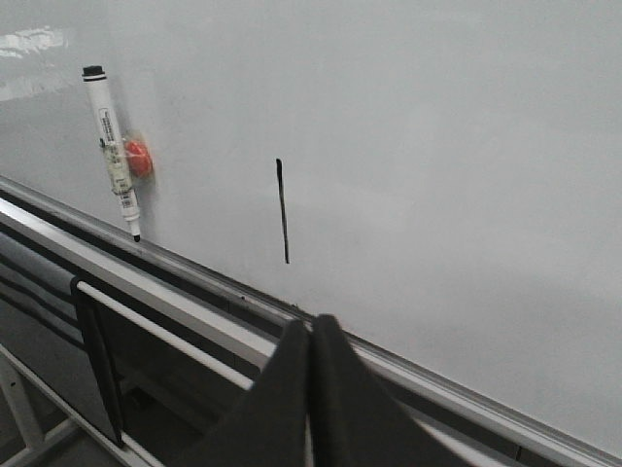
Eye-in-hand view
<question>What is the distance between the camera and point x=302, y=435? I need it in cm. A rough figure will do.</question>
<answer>approx. 7 cm</answer>
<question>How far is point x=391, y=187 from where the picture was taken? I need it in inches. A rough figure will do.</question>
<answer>approx. 10 in</answer>
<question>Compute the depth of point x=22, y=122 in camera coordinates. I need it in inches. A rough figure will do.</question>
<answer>approx. 19 in</answer>
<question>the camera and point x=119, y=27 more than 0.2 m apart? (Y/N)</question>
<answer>Y</answer>
